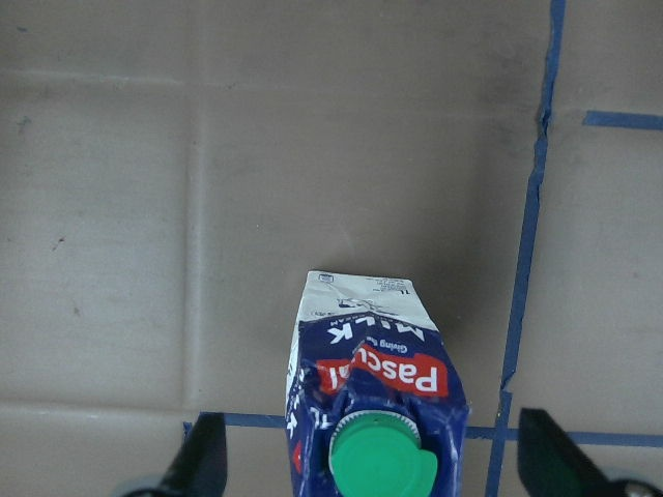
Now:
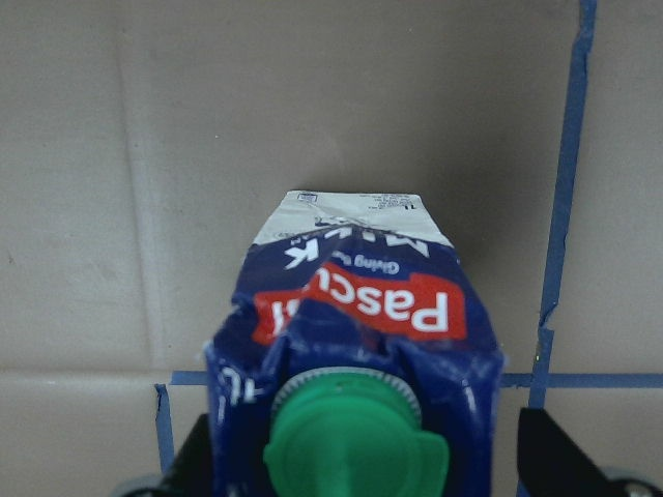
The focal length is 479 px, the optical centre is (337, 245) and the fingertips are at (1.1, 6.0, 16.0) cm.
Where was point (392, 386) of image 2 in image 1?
[405, 423]
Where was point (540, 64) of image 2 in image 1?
[505, 190]
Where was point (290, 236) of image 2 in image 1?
[327, 317]
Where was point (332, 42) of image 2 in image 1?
[352, 164]
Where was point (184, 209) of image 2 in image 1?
[225, 280]
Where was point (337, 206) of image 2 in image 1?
[349, 287]
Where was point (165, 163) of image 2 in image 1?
[214, 243]
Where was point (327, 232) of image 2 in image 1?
[357, 318]
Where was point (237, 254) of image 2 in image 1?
[265, 318]
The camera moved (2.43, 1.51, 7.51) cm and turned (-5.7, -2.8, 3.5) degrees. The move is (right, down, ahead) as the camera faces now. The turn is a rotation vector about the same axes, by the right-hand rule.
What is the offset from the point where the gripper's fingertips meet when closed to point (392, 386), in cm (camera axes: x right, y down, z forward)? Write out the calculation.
In image 1: (405, 423)
Lens distortion: small
Without the rotation = (405, 423) rotated by (5.7, 2.8, -3.5) degrees = (436, 367)
Parallax in x = 436 - 392 = 44 px
Pixels from centre = 436 - 337 = 99 px
Depth = (focal length × move right - pixels from centre × move ahead) / parallax = (479 × 2.43 - 99 × 7.51) / 44 = (1163.97 - 743.49) / 44 = 420.48 / 44 = 9.6 cm
Right of the camera = (x - centre x) × depth / focal length = (392 - 337) × 9.6 / 479 = 1.1 cm
Down from the camera = (y - centre y) × depth / focal length = (386 - 245) × 9.6 / 479 = 2.8 cm
Offset = (right, down, depth) - fingertips = (1.1, 2.8, 9.6) - (1.1, 6.0, 16.0) = (0.0, -3.2, -6.4) cm
Would the fingertips close on that exact spot? no
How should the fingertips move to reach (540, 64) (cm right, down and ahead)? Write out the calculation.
In image 1: (505, 190)
Lens distortion: small
Without the rotation = (505, 190) rotated by (5.7, 2.8, -3.5) degrees = (530, 128)
Parallax in y = 128 - 64 = 64 px
Pixels from centre = 128 - 245 = -117 px
Depth = (focal length × move down - pixels from centre × move ahead) / parallax = (479 × 1.51 - (-117) × 7.51) / 64 = (723.29 - (-878.67)) / 64 = 1601.96 / 64 = 25.0 cm
Right of the camera = (x - centre x) × depth / focal length = (540 - 337) × 25.0 / 479 = 10.6 cm
Down from the camera = (y - centre y) × depth / focal length = (64 - 245) × 25.0 / 479 = -9.4 cm
Offset = (right, down, depth) - fingertips = (10.6, -9.4, 25.0) - (1.1, 6.0, 16.0) = (9.5, -15.4, 9.0) cm
Would the fingertips close on that exact spot? no
